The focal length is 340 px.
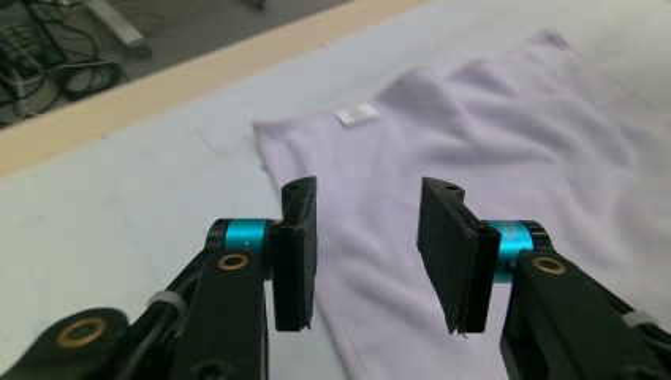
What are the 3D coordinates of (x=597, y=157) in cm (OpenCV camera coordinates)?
(20.2, -2.5, 26.2)

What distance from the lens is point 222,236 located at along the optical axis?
0.081m

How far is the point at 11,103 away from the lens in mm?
1122

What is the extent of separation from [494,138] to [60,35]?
5.611 feet

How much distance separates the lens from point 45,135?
0.269 meters

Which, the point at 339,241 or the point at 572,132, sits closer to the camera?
the point at 339,241

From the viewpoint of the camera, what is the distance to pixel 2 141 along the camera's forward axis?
0.265m

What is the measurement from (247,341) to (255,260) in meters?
0.021

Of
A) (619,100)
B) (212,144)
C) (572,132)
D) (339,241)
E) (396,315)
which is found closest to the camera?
(396,315)

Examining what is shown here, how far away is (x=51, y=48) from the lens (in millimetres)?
1210

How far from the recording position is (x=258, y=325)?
0.054m

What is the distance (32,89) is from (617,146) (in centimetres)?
157.2

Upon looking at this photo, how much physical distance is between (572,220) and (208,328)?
0.250 metres

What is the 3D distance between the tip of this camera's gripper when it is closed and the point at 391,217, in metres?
0.113

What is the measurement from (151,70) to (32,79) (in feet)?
1.262

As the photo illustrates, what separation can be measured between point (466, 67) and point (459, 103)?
0.053 meters

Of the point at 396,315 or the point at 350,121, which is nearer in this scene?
the point at 396,315

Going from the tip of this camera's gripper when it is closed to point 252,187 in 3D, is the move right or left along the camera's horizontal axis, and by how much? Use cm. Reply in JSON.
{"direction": "left", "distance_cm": 6.6}

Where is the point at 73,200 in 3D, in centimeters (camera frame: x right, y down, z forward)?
(-16.9, 0.7, 22.0)

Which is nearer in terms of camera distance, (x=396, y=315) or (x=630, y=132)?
(x=396, y=315)

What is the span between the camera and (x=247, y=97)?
0.281 meters

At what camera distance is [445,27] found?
13.92 inches

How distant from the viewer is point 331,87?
0.292 metres

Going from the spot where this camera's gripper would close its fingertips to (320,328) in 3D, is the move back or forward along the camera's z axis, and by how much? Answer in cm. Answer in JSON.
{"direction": "forward", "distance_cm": 6.9}

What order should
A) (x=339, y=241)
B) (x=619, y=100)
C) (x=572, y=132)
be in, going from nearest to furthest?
(x=339, y=241) < (x=572, y=132) < (x=619, y=100)

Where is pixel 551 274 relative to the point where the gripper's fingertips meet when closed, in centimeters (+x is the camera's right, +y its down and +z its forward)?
(3.2, 0.9, -4.8)

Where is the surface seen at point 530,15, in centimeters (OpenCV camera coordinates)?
(21.6, -19.4, 37.7)
